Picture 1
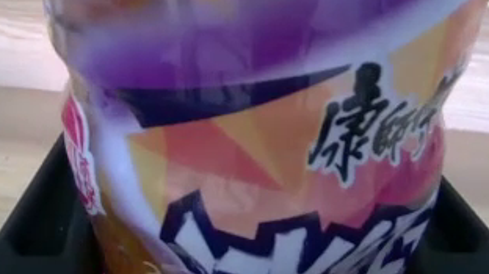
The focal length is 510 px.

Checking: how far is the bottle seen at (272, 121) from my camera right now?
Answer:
approximately 6.3 centimeters
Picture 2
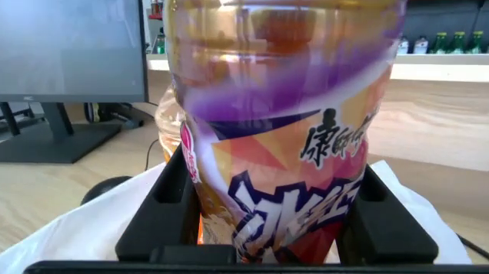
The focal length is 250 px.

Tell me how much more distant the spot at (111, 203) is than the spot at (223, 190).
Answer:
approximately 16.1 centimeters
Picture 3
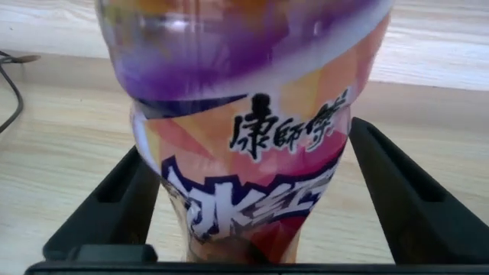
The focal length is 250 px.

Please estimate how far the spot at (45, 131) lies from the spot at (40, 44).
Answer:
approximately 33.6 centimeters
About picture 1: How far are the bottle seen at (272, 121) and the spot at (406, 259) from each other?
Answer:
approximately 3.6 centimeters
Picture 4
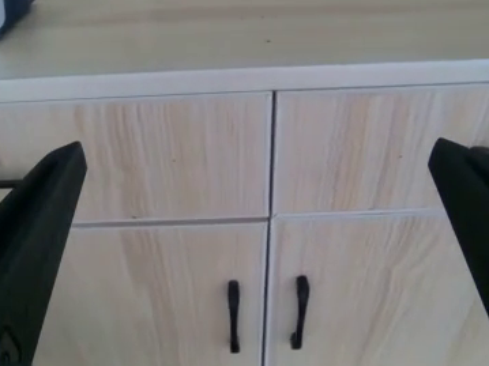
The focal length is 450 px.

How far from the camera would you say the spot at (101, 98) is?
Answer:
approximately 34.3 centimeters
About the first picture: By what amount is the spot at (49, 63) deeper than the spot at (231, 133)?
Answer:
approximately 56.0 centimeters
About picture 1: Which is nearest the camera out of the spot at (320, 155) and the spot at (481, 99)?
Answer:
the spot at (320, 155)
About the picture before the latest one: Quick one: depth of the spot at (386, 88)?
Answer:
approximately 39.2 centimeters
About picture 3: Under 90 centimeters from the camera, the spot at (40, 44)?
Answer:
yep
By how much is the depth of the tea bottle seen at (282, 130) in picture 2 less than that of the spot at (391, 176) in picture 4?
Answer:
36.7 centimeters
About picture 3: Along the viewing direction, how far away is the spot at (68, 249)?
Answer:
approximately 6.2 centimeters
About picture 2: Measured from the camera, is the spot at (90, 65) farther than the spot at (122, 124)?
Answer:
nope
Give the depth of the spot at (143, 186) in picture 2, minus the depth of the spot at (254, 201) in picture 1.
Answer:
18.7 centimeters
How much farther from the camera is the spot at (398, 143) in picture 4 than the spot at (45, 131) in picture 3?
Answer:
10.4 centimeters
